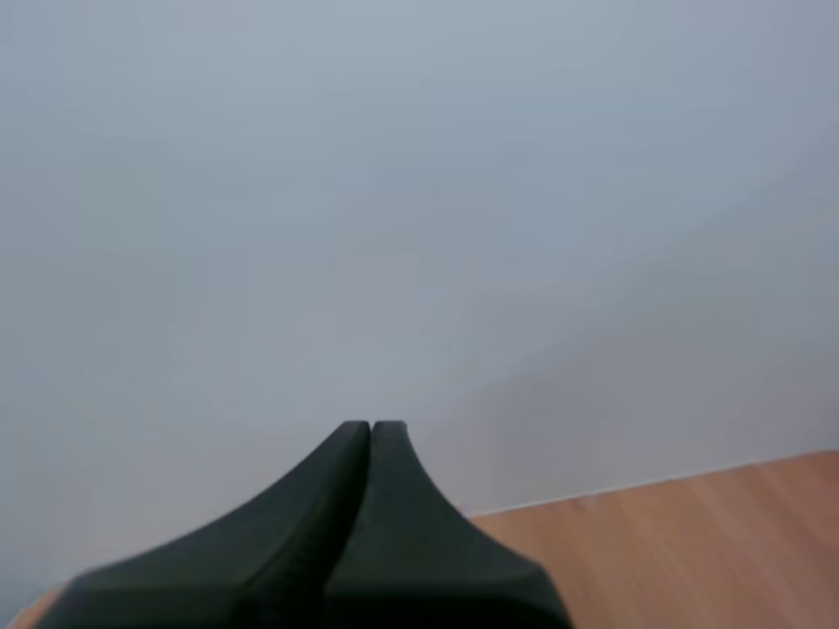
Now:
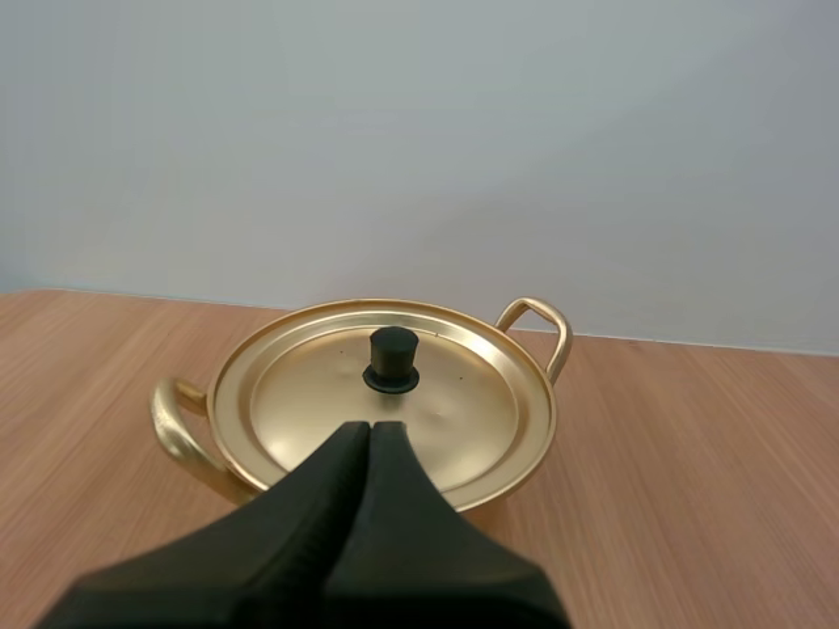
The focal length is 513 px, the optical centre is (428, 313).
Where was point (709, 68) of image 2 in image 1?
[585, 326]
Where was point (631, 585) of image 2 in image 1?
out of view
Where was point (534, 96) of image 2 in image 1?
[447, 375]
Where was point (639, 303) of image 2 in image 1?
[570, 470]
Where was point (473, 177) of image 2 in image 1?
[411, 432]
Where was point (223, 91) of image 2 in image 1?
[182, 431]
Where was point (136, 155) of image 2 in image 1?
[118, 485]
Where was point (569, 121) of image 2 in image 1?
[481, 382]
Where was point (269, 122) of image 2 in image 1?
[228, 440]
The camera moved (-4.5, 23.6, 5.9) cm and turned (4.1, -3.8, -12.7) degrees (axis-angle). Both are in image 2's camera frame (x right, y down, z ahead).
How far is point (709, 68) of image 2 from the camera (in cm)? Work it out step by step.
Same point in image 1: (585, 326)
Lens distortion: small
Corrected for the turn = (585, 326) rotated by (-4.1, 3.8, 12.7) degrees = (613, 402)
Shift in y = 402 − 68 = 334 px
Pixels from centre = 402 − 313 = 89 px
Depth = (focal length × move down − pixels from centre × move ahead) ÷ shift = (513 × 23.6 − 89 × 5.9) ÷ 334 = (12106.8 − 525.1) ÷ 334 = 11581.7 ÷ 334 = 34.7 cm
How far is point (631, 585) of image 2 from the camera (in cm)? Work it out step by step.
Same point in image 1: out of view, so can't triangulate
Depth ≈ 24.6 cm
